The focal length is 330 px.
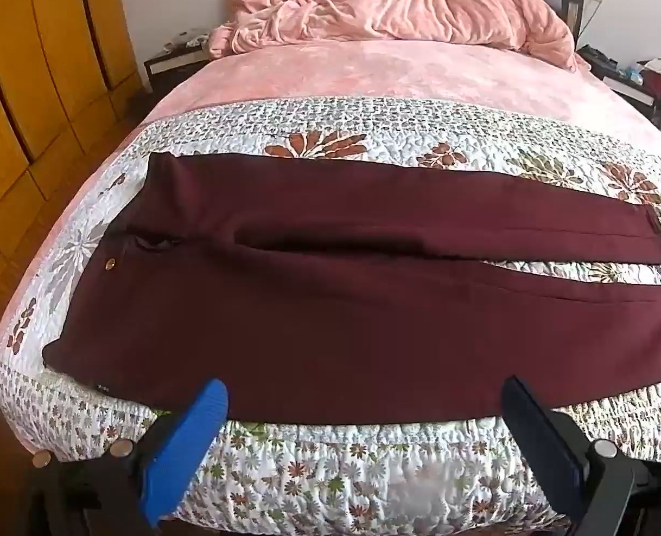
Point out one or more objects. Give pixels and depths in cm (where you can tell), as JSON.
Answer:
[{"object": "floral quilt", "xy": [362, 469], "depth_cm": 24.9}, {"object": "crumpled pink blanket", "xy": [406, 2], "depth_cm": 99.6}, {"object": "pink sheet", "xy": [389, 73], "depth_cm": 76.4}, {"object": "cluttered nightstand", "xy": [650, 78]}]

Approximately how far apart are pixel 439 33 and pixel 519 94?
0.583 m

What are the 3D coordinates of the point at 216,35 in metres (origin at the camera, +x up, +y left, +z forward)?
(0.942, 0.485, 1.057)

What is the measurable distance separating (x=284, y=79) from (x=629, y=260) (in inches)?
33.61

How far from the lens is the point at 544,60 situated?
3.315ft

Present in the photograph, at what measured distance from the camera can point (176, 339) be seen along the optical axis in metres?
0.315

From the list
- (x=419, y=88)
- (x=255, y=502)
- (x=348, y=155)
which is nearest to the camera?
(x=255, y=502)

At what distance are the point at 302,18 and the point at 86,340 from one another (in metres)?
1.286

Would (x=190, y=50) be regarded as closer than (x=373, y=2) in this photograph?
No

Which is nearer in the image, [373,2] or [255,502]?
[255,502]

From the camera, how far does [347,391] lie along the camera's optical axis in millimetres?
275

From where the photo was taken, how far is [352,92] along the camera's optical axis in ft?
2.239

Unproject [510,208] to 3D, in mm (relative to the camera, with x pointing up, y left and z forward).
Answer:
(78, -222, 371)

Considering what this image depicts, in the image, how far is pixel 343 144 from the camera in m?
0.520

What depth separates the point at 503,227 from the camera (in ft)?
1.163

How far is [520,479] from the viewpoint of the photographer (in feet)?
0.727

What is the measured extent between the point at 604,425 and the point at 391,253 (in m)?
0.294

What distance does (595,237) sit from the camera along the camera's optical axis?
34.3 cm
